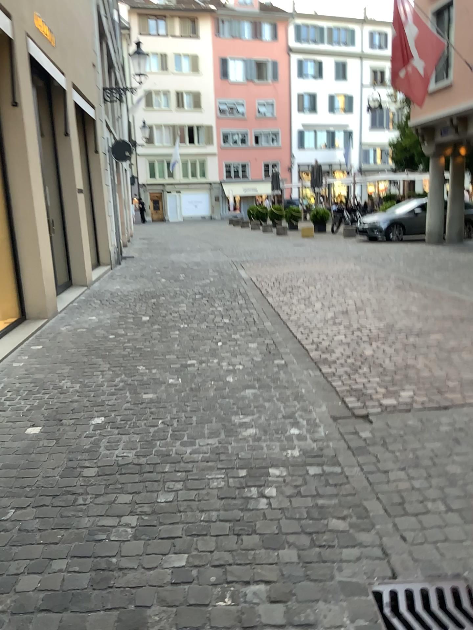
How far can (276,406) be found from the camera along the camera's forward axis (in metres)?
3.60

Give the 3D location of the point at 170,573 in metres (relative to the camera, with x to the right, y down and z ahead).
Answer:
(-0.24, 0.98, 1.95)

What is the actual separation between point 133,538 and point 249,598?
58cm

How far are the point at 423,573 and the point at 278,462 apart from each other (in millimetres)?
975

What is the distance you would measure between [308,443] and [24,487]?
152 centimetres

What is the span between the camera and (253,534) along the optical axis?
217 centimetres

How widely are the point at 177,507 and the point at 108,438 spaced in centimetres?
91

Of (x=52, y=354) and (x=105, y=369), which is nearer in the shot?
(x=105, y=369)

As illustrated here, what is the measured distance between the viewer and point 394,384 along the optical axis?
13.0 feet

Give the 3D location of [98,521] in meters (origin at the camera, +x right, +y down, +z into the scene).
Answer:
(-0.59, 0.93, 2.28)

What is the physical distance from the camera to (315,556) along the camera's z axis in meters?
2.04

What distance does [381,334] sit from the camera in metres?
4.93

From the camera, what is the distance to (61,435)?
125 inches

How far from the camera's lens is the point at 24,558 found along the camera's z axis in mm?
2035

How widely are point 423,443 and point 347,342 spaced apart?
6.33 feet

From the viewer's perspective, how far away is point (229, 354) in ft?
15.5

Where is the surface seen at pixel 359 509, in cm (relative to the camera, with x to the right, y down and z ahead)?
(55, 90, 234)

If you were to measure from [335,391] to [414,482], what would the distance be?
1.36 meters

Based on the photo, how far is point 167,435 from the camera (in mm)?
3146
